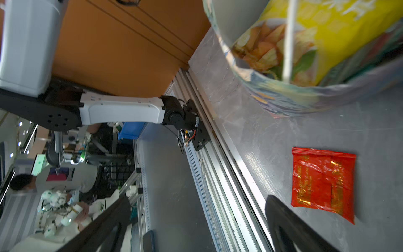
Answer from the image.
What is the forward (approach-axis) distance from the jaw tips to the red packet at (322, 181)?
That'd be 10.5 centimeters.
